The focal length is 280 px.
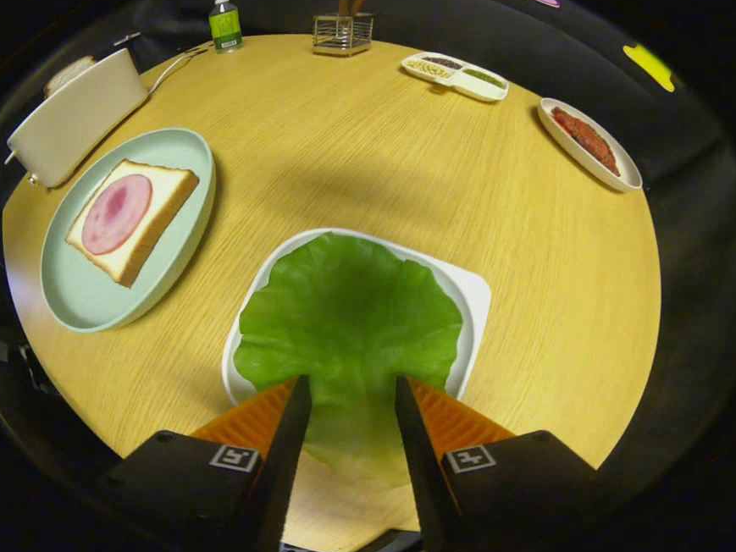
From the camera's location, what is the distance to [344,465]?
0.126m

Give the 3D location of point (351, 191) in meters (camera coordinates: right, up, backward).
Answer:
(-0.012, 0.076, -0.208)

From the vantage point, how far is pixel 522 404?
15.4 cm

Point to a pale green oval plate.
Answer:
(90, 299)

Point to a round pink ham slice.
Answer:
(116, 213)

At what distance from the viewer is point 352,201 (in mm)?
205

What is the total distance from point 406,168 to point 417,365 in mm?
179

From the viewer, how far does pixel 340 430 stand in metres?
0.134

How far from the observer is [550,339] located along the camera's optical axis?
172 mm

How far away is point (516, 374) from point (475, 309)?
6.3cm

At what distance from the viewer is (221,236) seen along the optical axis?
0.188m

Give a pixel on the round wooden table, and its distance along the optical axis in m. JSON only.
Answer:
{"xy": [403, 172], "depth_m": 0.219}

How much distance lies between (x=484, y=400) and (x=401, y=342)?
0.077m

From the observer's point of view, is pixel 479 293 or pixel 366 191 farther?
pixel 366 191

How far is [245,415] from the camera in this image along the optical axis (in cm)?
10.0

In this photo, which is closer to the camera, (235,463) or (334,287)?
(235,463)

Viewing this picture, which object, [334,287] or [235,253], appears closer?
[334,287]

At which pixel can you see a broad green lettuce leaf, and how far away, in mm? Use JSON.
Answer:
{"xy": [352, 316], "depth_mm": 158}

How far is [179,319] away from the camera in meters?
0.163

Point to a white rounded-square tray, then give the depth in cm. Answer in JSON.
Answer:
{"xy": [474, 287], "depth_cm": 17.8}

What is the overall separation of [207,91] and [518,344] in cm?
51.7

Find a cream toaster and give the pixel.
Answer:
[77, 117]

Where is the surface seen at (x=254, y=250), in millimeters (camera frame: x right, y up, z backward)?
(-81, 21, -186)
